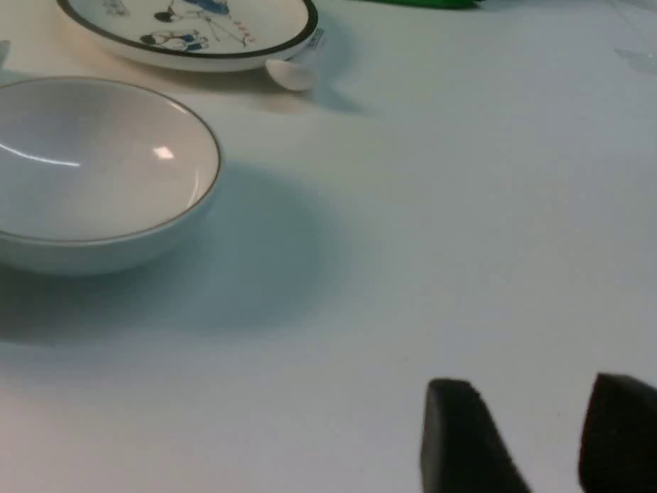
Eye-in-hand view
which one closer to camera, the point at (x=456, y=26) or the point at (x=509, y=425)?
the point at (x=509, y=425)
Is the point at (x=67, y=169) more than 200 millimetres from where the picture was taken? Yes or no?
yes
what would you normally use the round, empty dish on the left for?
it's normally used for holding food like soup, cereal or rice.
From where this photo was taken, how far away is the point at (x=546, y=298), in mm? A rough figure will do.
337 millimetres
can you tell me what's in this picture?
a white bowl sits on a pale tabletop near a dark-rimmed plate with cartoon figures on it, with part of something green at the top edge and dark gripper fingers at the bottom.
